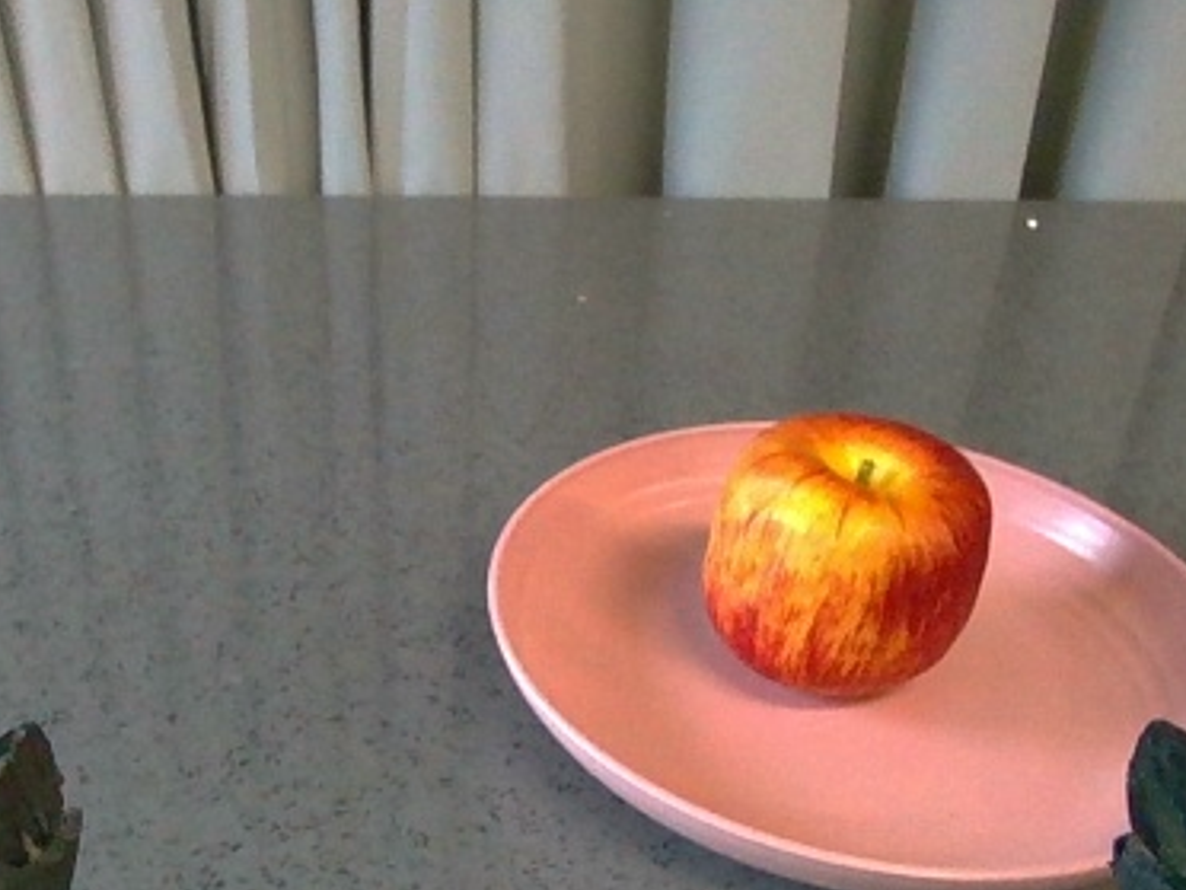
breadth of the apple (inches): 2.6
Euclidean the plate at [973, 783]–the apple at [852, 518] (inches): 2.9
